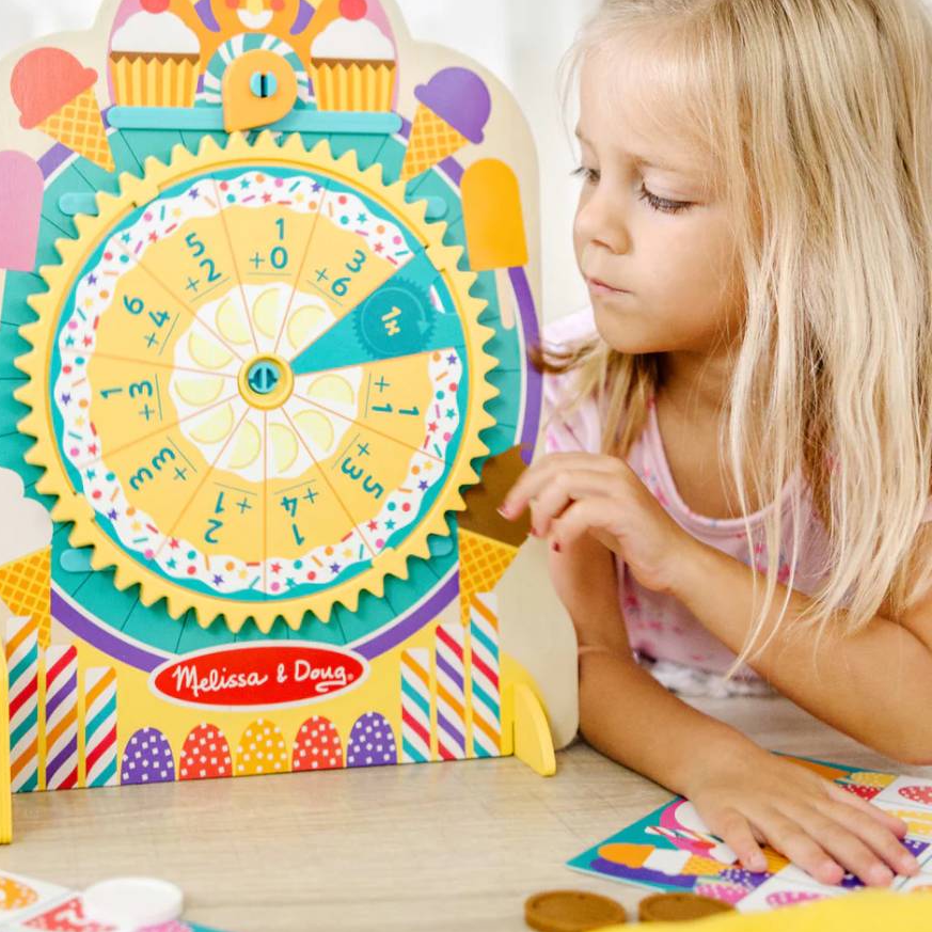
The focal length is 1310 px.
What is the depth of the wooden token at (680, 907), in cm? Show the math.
Edge pixels: (637, 909), (734, 909)
True span ≈ 4.5 cm
Span in pixels = 734 − 637 = 97 px
Depth = focal length × true span ÷ span in pixels = 1310 × 4.5 ÷ 97 = 60.8 cm
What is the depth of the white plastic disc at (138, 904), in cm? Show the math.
Edge pixels: (82, 907), (183, 900)
True span ≈ 4.7 cm
Span in pixels = √((183 − 82)² + (907 − 900)²) = 101 px
Depth = focal length × true span ÷ span in pixels = 1310 × 4.7 ÷ 101 = 61.0 cm
